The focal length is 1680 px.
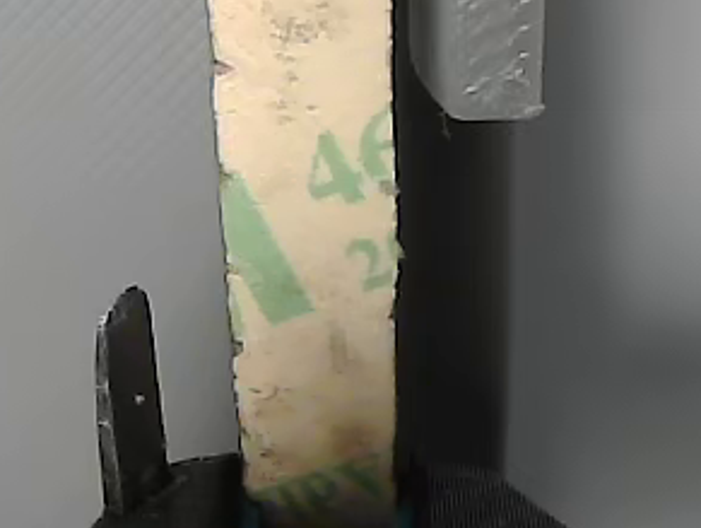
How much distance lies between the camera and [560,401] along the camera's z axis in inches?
8.18

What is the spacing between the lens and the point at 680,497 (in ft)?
0.708

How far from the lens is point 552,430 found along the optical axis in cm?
21.0

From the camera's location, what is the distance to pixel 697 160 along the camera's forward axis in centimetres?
18.8

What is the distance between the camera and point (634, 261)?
196 mm

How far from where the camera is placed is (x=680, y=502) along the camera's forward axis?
0.216 meters

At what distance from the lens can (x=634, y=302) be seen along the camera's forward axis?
19.9 cm

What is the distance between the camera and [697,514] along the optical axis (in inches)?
8.54

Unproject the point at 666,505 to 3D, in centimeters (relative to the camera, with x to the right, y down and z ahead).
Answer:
(4.2, 3.2, 21.6)

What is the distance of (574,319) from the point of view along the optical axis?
201 millimetres
